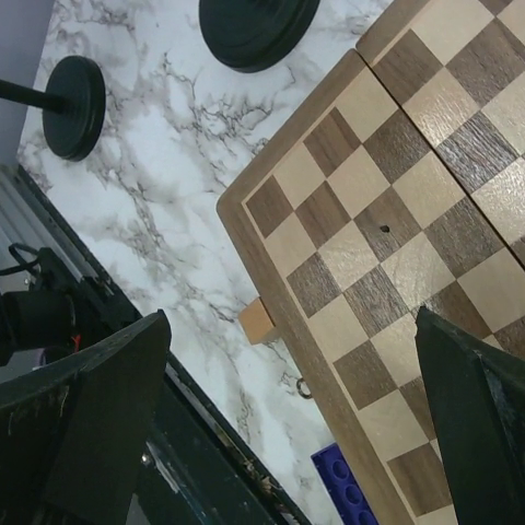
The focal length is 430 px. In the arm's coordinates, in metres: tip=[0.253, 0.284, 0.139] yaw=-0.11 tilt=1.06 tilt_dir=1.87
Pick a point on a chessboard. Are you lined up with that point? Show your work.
Chessboard: pixel (353, 226)
Going straight down, the gripper lands at: (405, 308)
Offset right in the image ~ -0.029 m
Offset up in the image ~ 0.047 m
Image right, in the arm's axes = (cos(yaw), sin(yaw)) = (cos(-0.11), sin(-0.11)) = (0.994, -0.110)
Image up, in the arm's axes = (-sin(yaw), cos(yaw)) = (0.110, 0.994)
Move = offset right * image right + offset up * image up = -0.029 * (0.994, -0.110) + 0.047 * (0.110, 0.994) = (-0.024, 0.050) m
Goal = tip + move = (0.253, 0.284) + (-0.024, 0.050) = (0.229, 0.334) m
Length of the move = sqrt((-0.024)**2 + 0.050**2) = 0.055 m
Lined up (within 0.02 m)? 0.055 >= 0.02, so no
